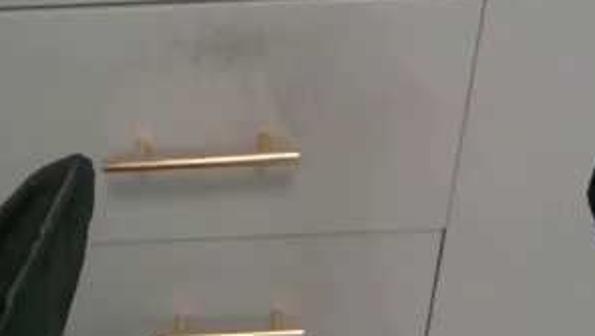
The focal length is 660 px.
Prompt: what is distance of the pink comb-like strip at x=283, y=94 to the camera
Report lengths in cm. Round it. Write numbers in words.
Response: Not in view

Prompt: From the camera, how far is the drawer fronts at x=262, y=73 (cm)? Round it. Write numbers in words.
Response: Forty-seven centimetres

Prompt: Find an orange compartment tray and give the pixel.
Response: Not in frame

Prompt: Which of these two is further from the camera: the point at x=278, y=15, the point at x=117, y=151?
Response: The point at x=117, y=151

